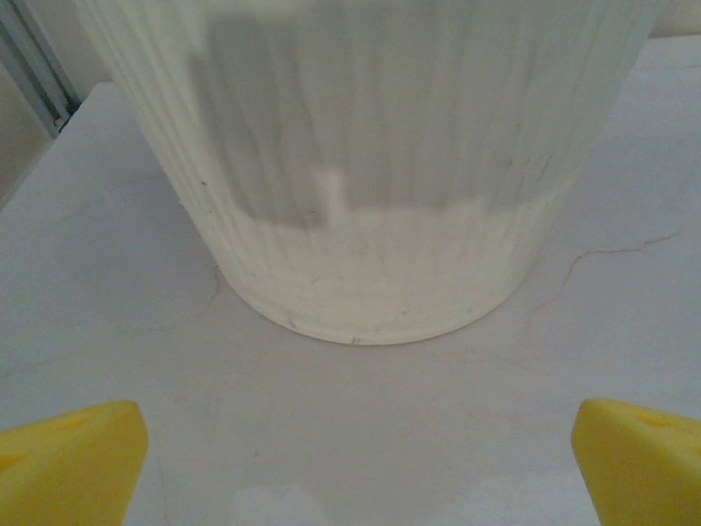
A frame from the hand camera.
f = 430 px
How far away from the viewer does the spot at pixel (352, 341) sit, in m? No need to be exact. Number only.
0.22
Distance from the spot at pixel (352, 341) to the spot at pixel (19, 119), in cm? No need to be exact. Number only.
43
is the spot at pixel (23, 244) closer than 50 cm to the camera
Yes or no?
Yes
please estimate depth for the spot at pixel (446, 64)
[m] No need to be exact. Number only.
0.11
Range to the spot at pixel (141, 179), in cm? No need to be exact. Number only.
34
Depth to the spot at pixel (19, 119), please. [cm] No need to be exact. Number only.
43
